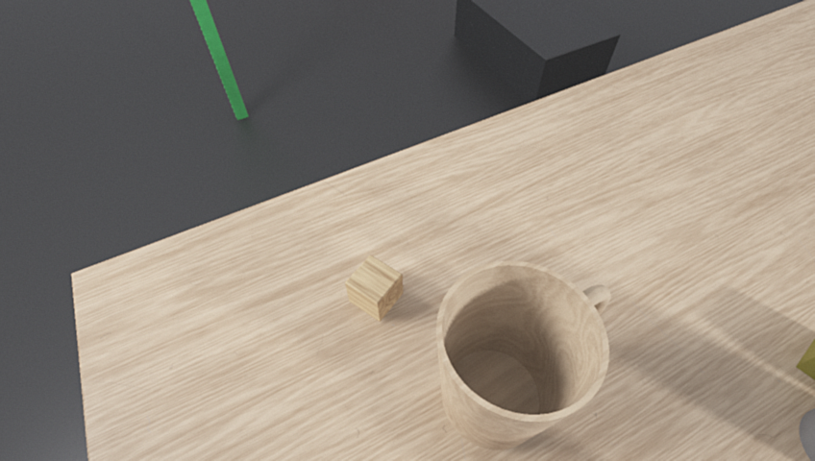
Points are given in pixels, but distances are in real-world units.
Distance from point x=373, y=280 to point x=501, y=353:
0.107 meters
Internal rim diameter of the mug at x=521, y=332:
0.080 meters
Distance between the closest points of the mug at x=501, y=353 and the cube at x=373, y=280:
0.060 meters
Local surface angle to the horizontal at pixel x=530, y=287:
86 degrees
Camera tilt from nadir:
37 degrees
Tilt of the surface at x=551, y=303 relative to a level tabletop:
86 degrees
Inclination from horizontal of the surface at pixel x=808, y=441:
90 degrees
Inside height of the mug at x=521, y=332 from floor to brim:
0.103 meters
